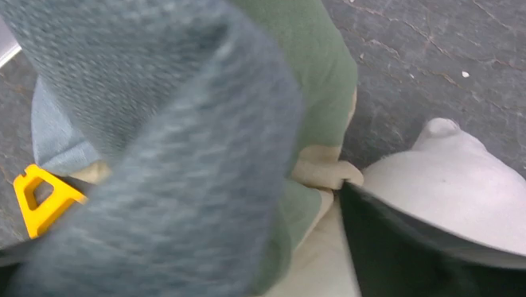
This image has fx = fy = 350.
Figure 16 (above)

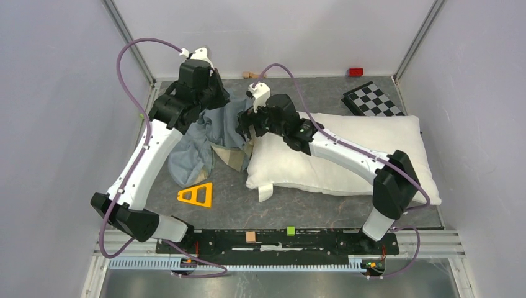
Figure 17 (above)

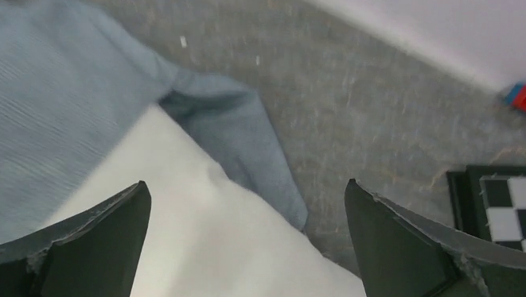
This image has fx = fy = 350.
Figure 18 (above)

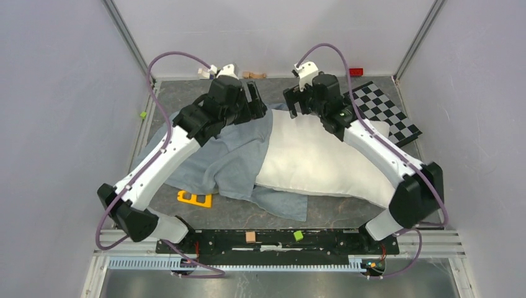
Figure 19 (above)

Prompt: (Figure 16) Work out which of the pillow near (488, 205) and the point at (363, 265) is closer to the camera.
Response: point at (363, 265)

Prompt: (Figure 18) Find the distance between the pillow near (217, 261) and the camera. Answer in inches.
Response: 8.0

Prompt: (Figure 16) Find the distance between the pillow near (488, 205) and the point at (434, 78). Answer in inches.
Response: 8.4

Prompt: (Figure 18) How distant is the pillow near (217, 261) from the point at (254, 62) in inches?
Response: 11.9

